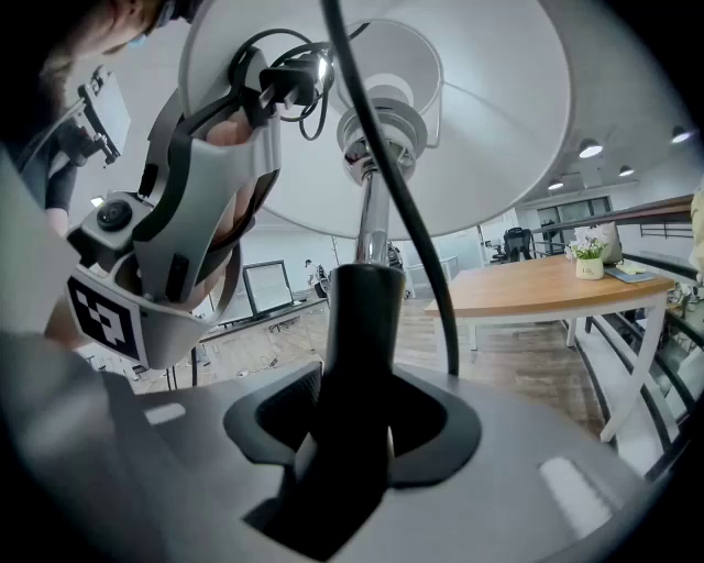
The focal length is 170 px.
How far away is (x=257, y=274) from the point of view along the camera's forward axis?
130.6 centimetres

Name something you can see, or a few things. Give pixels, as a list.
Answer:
- shade (495,133)
